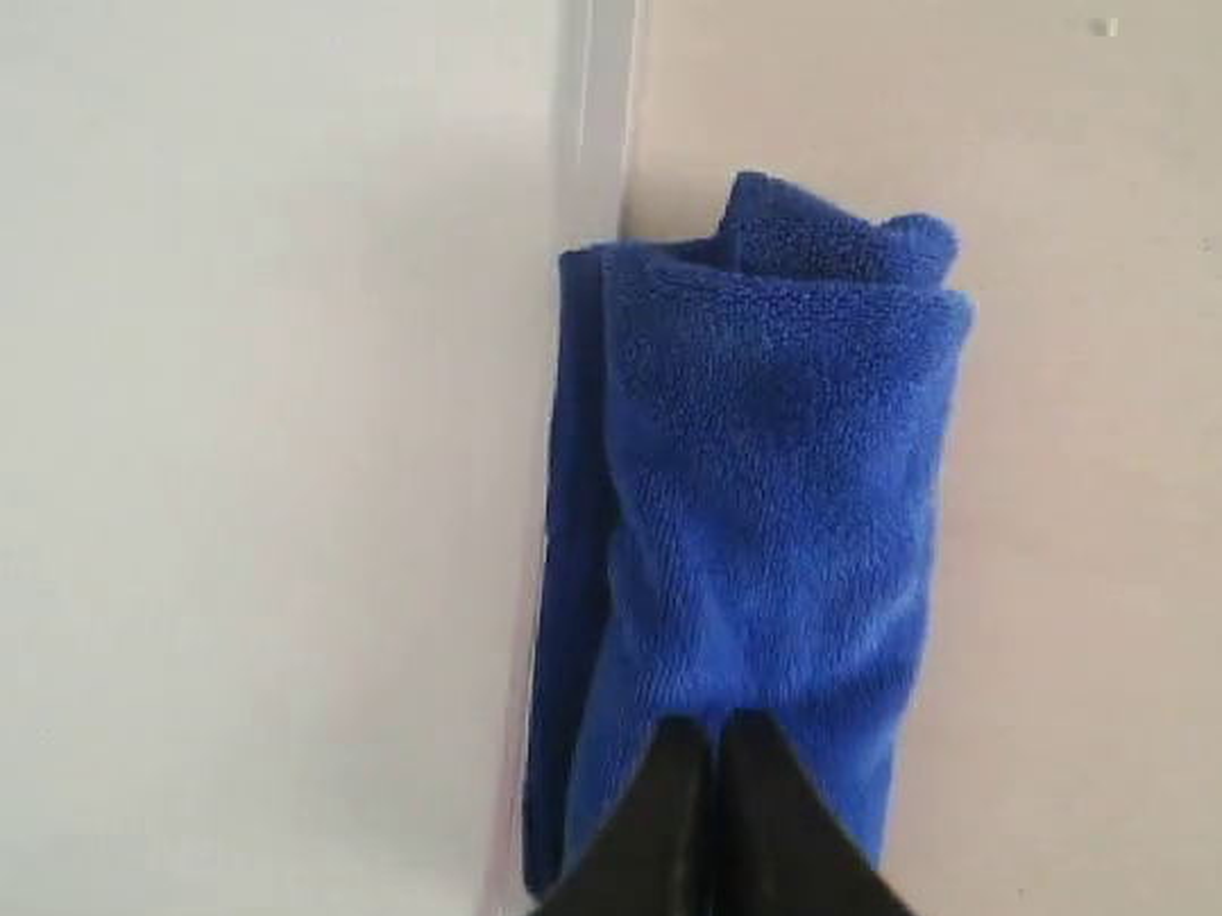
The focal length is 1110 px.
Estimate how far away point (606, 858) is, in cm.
8.6
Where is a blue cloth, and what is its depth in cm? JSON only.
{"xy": [753, 397], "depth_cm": 20.2}
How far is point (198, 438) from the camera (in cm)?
25.3
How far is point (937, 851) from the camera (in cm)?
24.8
